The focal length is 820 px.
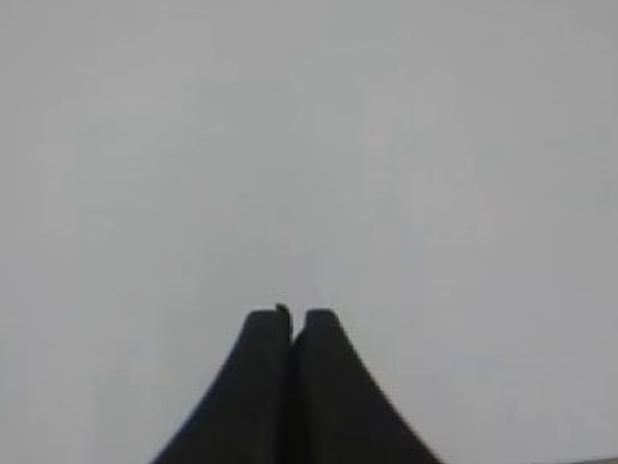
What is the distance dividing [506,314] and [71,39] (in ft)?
0.97

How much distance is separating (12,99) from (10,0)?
0.09 metres

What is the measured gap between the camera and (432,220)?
0.41m

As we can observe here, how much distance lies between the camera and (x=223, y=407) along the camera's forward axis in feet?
0.30

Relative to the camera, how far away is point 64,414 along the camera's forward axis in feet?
1.16

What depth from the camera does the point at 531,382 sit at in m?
0.37

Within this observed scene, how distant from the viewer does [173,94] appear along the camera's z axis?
46.1cm

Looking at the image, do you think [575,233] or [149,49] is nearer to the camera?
[575,233]

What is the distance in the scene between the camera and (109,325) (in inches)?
14.89

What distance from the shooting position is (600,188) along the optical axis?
0.42 meters

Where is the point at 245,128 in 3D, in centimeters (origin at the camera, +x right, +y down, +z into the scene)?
(-3.5, -5.7, 44.7)

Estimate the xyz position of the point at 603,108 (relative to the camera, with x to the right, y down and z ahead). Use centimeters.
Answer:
(16.3, -6.9, 45.5)

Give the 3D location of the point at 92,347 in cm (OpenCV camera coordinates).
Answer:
(-9.7, 5.1, 37.2)

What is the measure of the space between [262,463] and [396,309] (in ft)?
1.01

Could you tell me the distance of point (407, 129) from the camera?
446 mm

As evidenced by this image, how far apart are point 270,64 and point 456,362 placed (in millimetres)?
206

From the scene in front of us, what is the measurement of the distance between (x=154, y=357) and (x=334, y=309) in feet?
0.28

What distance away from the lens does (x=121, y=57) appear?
47.7 cm

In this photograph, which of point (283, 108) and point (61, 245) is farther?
point (283, 108)

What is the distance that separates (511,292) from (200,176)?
16.6 centimetres
